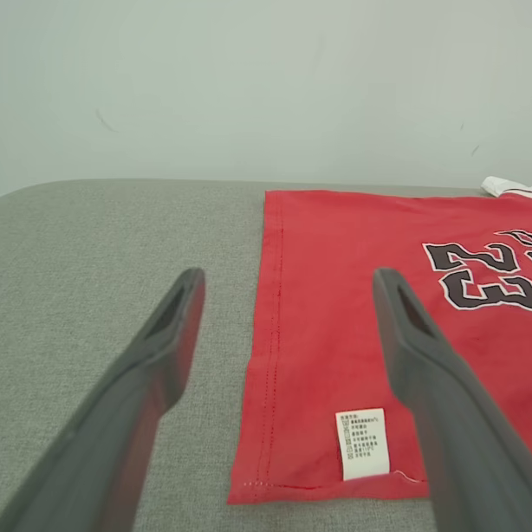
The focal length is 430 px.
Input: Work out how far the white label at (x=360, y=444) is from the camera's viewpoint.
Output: approx. 214 mm
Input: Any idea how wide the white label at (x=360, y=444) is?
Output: approx. 25 mm
